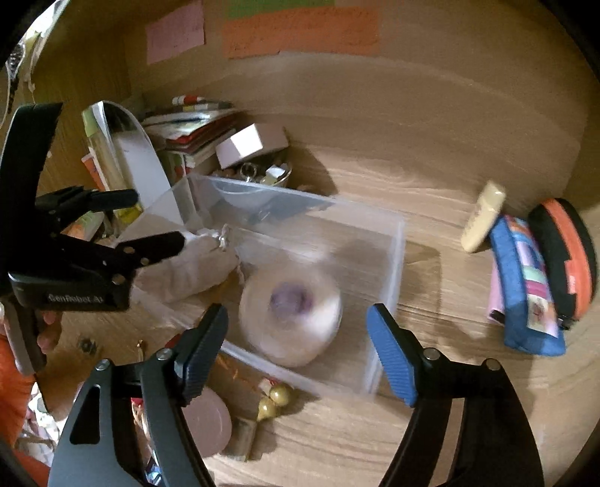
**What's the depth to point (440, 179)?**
25.4 cm

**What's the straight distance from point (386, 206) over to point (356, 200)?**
4.5 cm

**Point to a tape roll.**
(291, 318)

